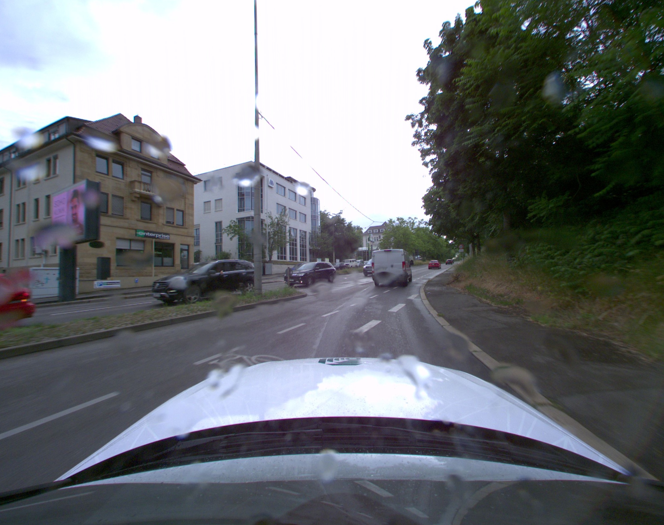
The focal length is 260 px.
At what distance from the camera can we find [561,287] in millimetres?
5962

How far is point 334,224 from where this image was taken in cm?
6535

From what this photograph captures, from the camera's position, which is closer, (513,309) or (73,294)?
(513,309)

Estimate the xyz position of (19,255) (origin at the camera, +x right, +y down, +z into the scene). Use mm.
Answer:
(-29212, -693, 24559)

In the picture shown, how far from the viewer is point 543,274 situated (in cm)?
679

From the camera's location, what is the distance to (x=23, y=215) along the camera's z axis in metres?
24.1

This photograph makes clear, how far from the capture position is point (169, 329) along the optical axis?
20.3 feet

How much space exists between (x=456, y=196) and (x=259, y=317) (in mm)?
10265

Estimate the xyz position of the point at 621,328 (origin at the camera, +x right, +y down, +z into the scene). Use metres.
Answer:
(4.80, 1.07, 4.20)

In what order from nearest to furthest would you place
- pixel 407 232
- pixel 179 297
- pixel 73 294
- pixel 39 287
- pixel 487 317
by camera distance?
pixel 487 317 → pixel 39 287 → pixel 179 297 → pixel 73 294 → pixel 407 232

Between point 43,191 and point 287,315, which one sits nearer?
point 287,315

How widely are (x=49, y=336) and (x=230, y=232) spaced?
31.7 meters

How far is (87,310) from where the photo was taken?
9.57m

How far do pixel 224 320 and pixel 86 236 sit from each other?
11005 mm

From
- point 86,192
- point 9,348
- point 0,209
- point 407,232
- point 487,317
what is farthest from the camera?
point 407,232

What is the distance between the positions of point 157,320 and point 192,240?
25413 millimetres

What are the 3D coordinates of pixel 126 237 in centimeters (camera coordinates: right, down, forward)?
(-1824, -224, 2311)

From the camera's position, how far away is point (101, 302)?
39.5 feet

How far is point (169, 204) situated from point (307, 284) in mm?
19712

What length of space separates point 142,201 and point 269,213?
18.3 meters

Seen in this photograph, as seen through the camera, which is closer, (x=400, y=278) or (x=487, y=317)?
(x=487, y=317)

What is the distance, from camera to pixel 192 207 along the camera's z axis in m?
29.3

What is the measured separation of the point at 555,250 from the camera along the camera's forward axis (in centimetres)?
733
